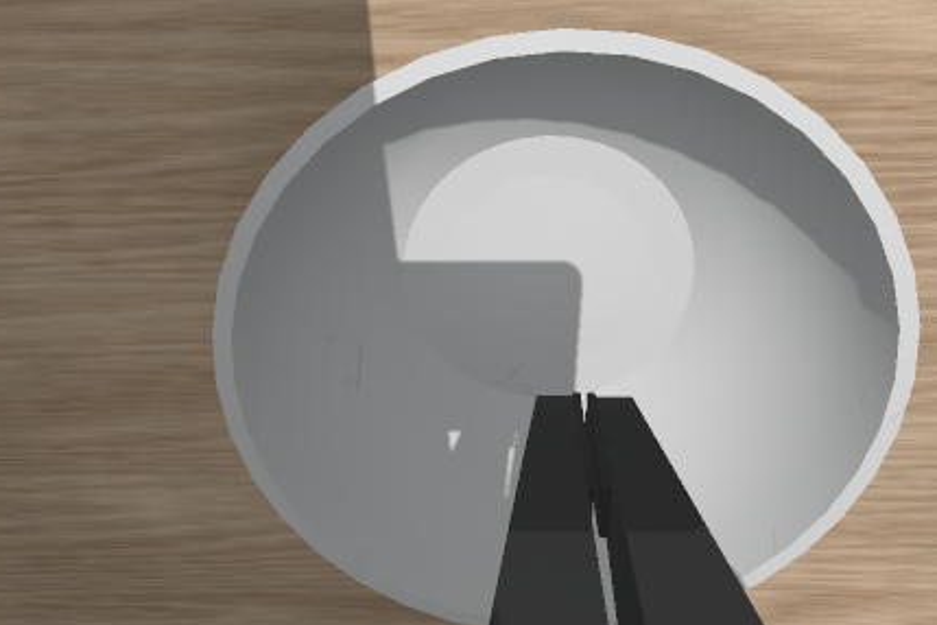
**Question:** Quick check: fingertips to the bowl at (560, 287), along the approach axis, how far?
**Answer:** 61mm

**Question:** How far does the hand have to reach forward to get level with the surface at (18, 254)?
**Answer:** 64mm

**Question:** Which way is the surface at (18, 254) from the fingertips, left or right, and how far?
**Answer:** Left 113mm

